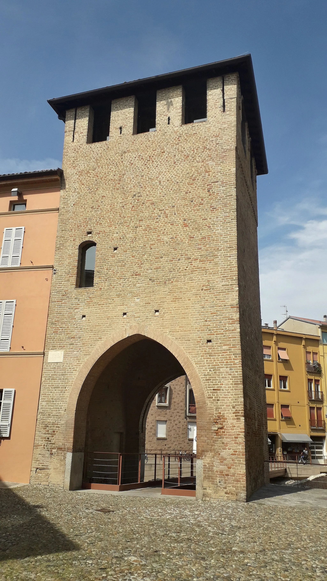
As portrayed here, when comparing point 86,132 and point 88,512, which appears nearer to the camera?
point 88,512

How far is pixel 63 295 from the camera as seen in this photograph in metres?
12.8

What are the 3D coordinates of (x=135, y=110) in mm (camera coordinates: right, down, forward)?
(-897, -5828, 14195)

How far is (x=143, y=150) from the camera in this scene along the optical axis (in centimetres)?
1357

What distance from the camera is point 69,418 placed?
11469 mm

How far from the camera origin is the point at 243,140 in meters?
14.6

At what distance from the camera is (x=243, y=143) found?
48.1 ft

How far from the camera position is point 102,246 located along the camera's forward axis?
13000 mm

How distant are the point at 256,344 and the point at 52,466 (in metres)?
6.84

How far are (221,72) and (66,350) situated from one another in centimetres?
946

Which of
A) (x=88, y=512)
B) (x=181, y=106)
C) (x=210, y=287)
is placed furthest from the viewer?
(x=181, y=106)

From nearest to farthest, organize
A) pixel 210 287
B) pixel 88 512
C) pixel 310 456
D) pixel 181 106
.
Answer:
pixel 88 512 < pixel 210 287 < pixel 181 106 < pixel 310 456

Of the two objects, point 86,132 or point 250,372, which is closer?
point 250,372

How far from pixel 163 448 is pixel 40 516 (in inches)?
859

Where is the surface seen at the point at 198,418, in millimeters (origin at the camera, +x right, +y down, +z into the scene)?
(847, 3077, 10492)

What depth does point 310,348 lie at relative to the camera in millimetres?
35438

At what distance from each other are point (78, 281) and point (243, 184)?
19.7 feet

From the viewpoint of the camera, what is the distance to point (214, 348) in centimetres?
1073

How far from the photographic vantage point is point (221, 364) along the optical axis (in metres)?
10.5

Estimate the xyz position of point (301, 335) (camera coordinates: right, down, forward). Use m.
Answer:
(11.00, 3.60, 34.94)

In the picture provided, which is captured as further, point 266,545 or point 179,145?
point 179,145

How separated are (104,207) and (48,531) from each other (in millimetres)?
9234

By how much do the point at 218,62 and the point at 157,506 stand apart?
39.0 ft
